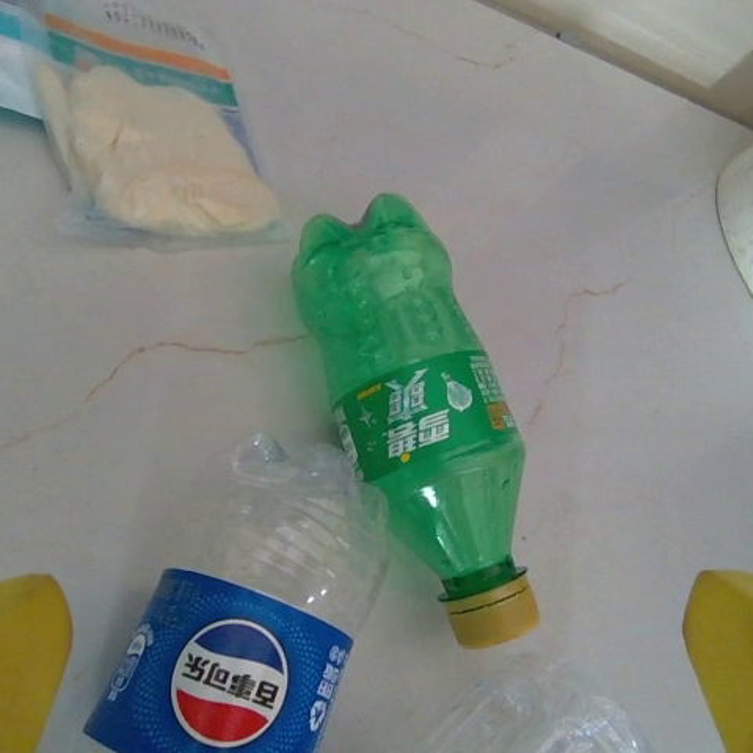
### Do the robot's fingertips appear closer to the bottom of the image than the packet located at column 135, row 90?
Yes.

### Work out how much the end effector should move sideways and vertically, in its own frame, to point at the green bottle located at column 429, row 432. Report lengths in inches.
The in-plane displacement from the gripper axis to the green bottle located at column 429, row 432 amounts to 0.7 inches to the right and 1.1 inches down.

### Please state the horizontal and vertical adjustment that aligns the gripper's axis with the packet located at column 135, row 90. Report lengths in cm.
The alignment correction needed for the packet located at column 135, row 90 in the gripper's own frame is 9.6 centimeters to the left and 6.9 centimeters up.

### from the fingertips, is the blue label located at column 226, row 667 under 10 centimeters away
Yes.

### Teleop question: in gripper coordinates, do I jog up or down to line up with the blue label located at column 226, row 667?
To aim directly at the blue label located at column 226, row 667, the end effector must shift, in its own frame, down.

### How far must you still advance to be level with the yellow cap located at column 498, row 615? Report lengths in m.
Counting only the direction the gripper points, the yellow cap located at column 498, row 615 is ahead of the jaw tips by 0.077 meters.

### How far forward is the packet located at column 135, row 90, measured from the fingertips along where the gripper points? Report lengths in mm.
The approach-axis offset between the TCP and the packet located at column 135, row 90 is 204 millimeters.

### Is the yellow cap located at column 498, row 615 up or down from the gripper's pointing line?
In the gripper frame, pointing straight at the yellow cap located at column 498, row 615 requires the gripper to move down.

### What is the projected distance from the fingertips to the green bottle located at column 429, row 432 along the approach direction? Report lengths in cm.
In the gripper's forward direction, the gap from the tips to the green bottle located at column 429, row 432 measures 10.0 centimeters.

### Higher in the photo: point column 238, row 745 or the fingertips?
In the photo, the fingertips appear higher than point column 238, row 745.

